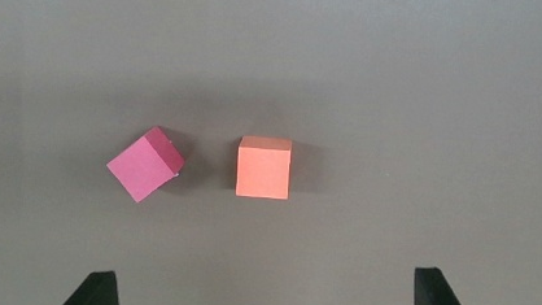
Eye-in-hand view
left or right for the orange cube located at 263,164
I'd say left.
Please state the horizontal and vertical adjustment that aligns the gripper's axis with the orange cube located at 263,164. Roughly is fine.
Move the gripper 3 cm to the left and 7 cm down.
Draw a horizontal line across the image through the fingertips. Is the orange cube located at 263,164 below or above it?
The orange cube located at 263,164 appears above the fingertips in the image.
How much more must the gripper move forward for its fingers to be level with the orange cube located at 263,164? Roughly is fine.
42 cm more.
